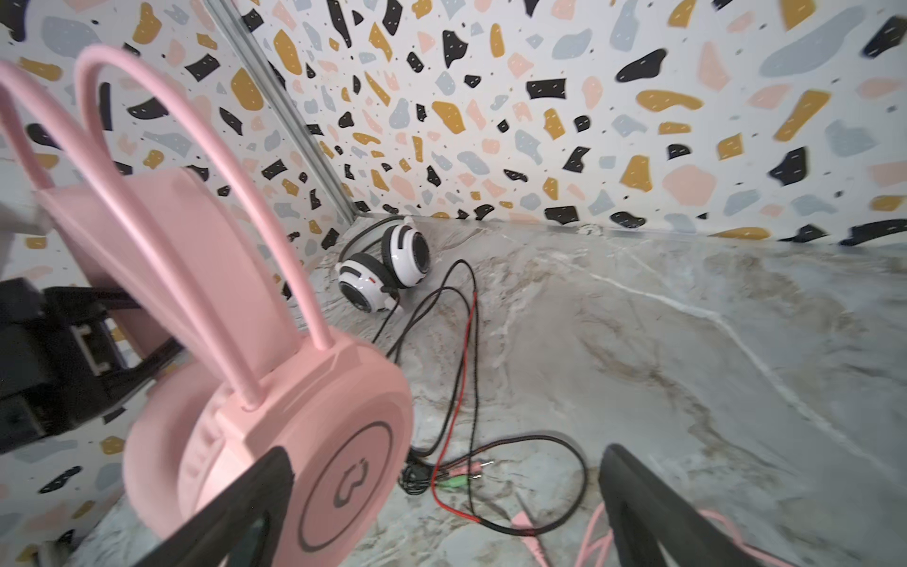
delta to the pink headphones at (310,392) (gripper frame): 4.7 cm left, then 0.3 cm up, then 2.3 cm forward
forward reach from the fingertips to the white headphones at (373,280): 37.0 cm
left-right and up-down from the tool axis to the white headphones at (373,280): 10.6 cm left, then 12.9 cm down
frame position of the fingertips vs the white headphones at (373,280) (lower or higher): lower
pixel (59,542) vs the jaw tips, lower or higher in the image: lower
